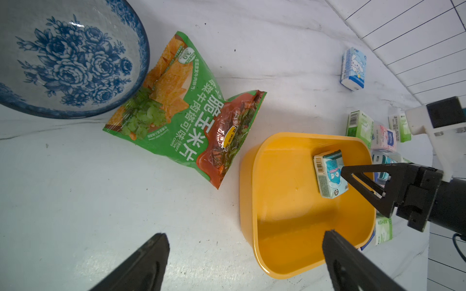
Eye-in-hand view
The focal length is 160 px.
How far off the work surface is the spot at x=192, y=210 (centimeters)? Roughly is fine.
Its height is 0 cm.
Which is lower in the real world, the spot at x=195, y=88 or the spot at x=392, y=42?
The spot at x=392, y=42 is lower.
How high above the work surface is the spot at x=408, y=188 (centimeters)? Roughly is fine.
It's 14 cm up.
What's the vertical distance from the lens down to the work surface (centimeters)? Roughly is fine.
The camera is at 22 cm.
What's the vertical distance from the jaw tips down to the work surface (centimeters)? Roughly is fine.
I'd estimate 13 cm.
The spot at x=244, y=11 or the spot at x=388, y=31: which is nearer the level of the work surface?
The spot at x=244, y=11 is lower.
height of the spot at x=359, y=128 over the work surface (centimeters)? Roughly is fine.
Its height is 3 cm.
